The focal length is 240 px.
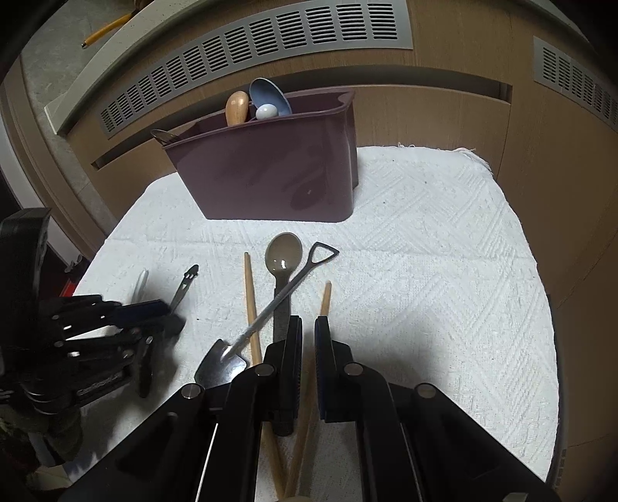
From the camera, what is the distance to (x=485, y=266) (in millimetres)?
152

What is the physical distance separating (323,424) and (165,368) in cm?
13.1

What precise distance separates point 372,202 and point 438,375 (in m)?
0.17

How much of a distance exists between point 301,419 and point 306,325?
6.4 cm

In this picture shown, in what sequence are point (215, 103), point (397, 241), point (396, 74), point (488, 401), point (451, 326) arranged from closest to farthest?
point (488, 401) < point (451, 326) < point (397, 241) < point (396, 74) < point (215, 103)

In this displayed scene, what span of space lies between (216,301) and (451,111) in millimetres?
366

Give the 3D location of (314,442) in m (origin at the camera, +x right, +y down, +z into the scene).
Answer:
(0.004, 0.104, 0.109)

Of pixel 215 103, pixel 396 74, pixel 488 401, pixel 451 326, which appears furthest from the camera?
pixel 215 103

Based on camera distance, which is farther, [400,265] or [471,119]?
[471,119]

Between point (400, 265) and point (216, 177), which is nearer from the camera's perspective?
point (400, 265)

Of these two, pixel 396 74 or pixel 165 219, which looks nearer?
pixel 396 74

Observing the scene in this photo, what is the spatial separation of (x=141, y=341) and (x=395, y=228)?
0.22 m

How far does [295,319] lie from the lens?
118 millimetres

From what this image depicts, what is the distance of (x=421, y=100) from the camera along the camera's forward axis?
236 mm

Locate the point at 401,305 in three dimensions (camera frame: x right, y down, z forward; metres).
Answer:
(0.065, 0.030, 0.154)

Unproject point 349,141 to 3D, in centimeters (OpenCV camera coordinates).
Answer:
(3.4, -9.8, 17.4)

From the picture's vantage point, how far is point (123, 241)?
292 millimetres

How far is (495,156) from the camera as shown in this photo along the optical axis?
25.7 cm

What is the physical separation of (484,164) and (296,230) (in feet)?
0.92

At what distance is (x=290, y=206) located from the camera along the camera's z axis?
216mm

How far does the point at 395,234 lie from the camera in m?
0.19

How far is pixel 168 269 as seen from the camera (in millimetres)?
226

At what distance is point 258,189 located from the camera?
0.21m
